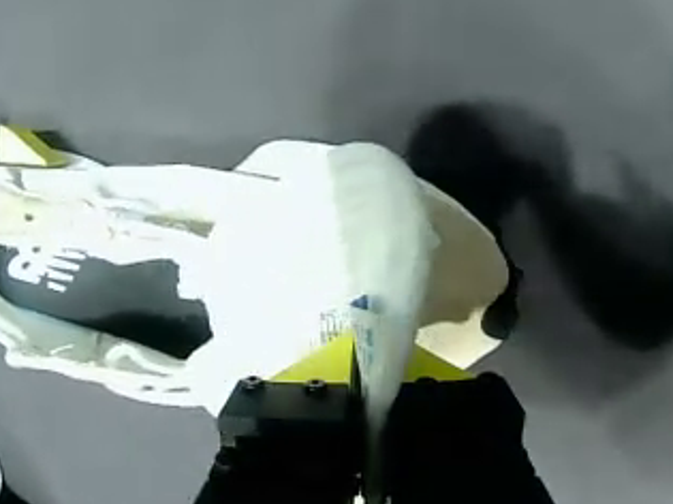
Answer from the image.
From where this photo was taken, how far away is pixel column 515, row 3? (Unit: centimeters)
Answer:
16.0cm
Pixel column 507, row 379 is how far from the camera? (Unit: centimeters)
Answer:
20.4cm
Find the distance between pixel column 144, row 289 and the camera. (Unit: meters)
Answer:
0.201m
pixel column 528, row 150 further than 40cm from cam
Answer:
No
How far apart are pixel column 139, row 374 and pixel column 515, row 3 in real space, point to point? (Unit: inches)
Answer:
9.1in
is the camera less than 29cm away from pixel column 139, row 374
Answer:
Yes
